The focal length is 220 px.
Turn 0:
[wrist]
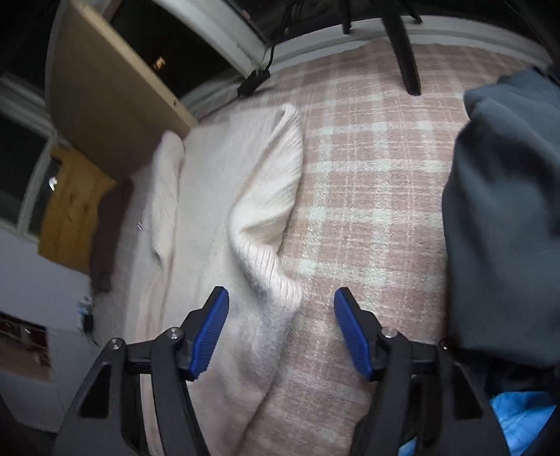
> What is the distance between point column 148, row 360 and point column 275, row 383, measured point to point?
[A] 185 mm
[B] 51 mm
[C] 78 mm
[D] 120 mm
[D] 120 mm
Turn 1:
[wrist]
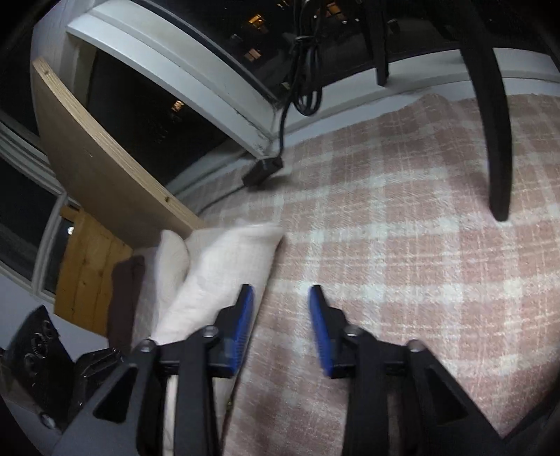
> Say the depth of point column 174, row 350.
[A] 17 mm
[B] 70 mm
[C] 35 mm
[B] 70 mm
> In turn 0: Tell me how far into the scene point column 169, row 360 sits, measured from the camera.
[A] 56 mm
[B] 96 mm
[A] 56 mm
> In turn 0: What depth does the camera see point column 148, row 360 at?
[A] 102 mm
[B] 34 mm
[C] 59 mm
[C] 59 mm
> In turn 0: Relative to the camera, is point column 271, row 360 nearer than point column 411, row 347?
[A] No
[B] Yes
[A] No
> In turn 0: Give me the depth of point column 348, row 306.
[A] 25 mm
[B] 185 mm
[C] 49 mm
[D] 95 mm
[D] 95 mm
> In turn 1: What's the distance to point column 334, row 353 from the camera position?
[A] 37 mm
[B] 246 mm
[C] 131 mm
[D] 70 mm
[D] 70 mm
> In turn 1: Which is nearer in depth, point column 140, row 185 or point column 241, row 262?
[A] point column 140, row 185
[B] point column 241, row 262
[B] point column 241, row 262
